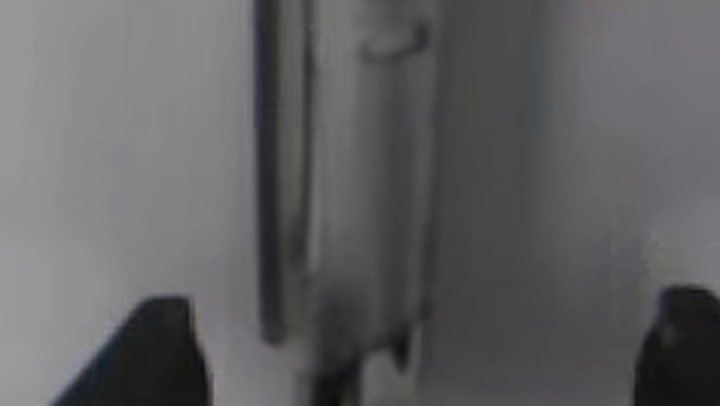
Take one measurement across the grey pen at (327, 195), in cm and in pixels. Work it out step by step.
Real span: about 1.6 cm
Endpoints: (259, 192), (436, 202)
Span in pixels = sqrt((436 - 259)^2 + (202 - 192)^2) = 177 px
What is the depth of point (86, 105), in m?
0.130
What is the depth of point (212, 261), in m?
0.133
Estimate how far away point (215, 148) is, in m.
0.130
